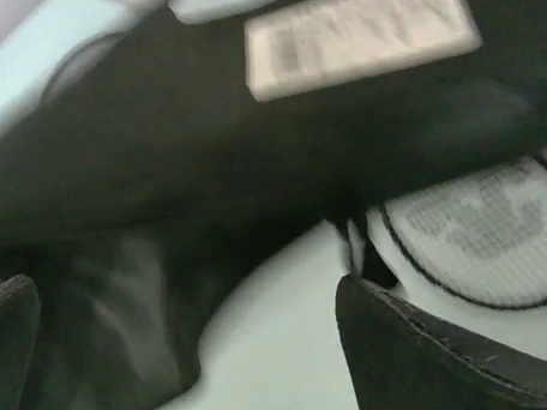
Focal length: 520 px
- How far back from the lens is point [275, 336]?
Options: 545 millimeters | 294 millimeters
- 545 millimeters
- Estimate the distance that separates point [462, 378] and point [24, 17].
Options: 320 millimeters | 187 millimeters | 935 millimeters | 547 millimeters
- 935 millimeters
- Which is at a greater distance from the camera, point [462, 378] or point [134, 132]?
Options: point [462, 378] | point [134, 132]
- point [134, 132]
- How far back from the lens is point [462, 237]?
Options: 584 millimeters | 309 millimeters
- 584 millimeters
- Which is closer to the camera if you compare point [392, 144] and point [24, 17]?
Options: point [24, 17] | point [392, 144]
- point [392, 144]
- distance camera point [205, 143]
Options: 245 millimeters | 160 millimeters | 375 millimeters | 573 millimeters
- 160 millimeters
